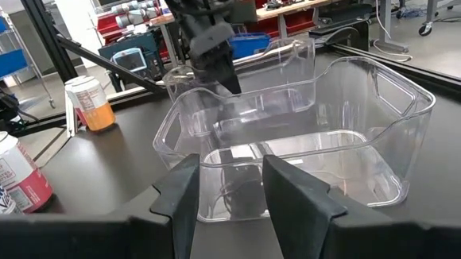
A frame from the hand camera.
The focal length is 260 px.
Operator: Could you tell me how far to the left or right the red-and-white can is from the fingers? Answer in centimetres. Roughly is fine.
Robot: Probably 28 cm left.
Operator: Up or down from the gripper's aim in the wrist cam: how far to the red-and-white can? Answer in centimetres. Roughly is fine.
Robot: Offset is 14 cm down.
Operator: Measured only along the gripper's pointing direction, how far away from the fingertips is the red-and-white can? Answer in centimetres. Roughly is fine.
Robot: The red-and-white can: 21 cm.
